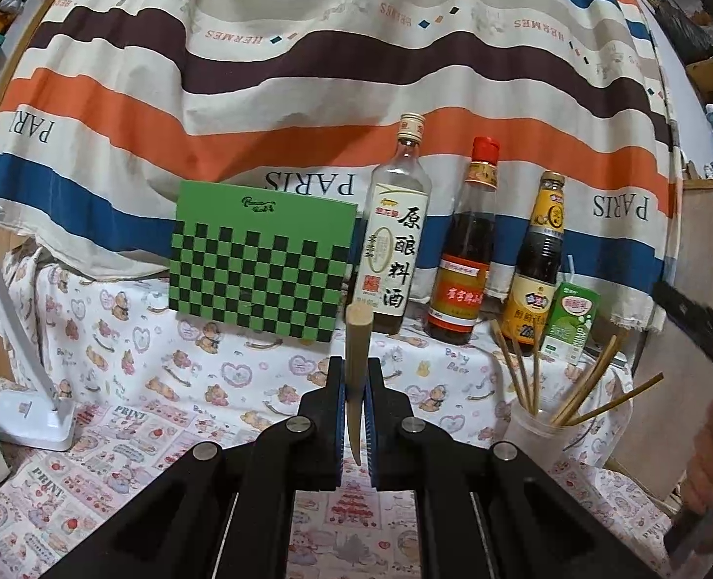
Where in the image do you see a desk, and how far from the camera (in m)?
(156,392), 0.306 m

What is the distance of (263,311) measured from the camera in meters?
0.28

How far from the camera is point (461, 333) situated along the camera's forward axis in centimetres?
34.7

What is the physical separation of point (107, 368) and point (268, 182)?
0.35m

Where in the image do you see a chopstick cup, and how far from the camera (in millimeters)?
(543,426), 261 millimeters

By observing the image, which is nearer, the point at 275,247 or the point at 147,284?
the point at 275,247

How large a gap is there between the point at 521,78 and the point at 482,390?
43.0cm

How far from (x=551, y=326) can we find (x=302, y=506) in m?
0.39

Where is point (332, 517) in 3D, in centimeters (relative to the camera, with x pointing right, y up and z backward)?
(-2.1, -21.3, -22.2)

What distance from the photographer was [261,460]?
0.06 m

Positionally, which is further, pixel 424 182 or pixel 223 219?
pixel 424 182

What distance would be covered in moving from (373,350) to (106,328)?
34.3 cm

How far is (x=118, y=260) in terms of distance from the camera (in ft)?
0.99

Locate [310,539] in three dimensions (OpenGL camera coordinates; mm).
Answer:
(-38, -215, -190)

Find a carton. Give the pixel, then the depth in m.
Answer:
(572, 323), 0.347 m

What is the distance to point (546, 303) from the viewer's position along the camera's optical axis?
0.33 metres

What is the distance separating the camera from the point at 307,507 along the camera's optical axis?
0.750 ft

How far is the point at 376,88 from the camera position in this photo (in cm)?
33.9

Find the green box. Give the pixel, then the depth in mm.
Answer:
(259, 274), 266 mm

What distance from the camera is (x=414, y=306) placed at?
40.3cm
